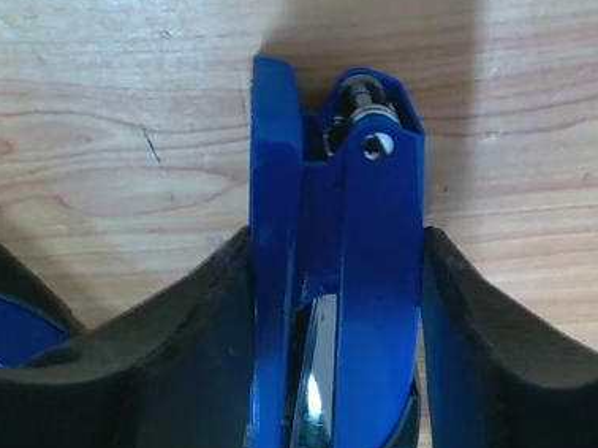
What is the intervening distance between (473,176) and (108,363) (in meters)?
0.102

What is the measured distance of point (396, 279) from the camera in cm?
13.1

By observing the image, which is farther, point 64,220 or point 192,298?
point 64,220

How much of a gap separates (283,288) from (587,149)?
0.261ft

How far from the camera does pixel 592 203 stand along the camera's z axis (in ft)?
0.495

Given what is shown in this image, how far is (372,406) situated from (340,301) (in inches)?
1.26

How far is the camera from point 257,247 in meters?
0.122

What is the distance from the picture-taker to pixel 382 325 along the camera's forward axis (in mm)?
137

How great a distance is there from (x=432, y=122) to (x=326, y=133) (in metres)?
0.029

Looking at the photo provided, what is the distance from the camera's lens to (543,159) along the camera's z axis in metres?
0.143

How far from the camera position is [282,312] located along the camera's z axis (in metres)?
0.128

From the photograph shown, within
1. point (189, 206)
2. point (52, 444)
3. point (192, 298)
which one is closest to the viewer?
point (52, 444)

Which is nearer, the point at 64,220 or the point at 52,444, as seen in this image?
the point at 52,444

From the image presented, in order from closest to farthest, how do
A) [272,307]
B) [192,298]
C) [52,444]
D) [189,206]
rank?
[52,444] → [192,298] → [272,307] → [189,206]

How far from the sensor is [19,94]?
0.142 metres

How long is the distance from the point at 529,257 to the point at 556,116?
0.148 feet

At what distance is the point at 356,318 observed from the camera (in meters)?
0.135

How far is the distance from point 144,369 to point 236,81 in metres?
0.081

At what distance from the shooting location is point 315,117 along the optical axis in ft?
0.432

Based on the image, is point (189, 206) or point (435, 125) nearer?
point (435, 125)

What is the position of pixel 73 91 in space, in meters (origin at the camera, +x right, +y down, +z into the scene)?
(-0.050, -0.030, 0.141)

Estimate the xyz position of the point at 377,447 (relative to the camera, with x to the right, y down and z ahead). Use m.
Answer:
(0.020, 0.055, 0.157)

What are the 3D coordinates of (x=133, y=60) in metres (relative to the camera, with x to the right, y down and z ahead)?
(-0.036, -0.035, 0.134)
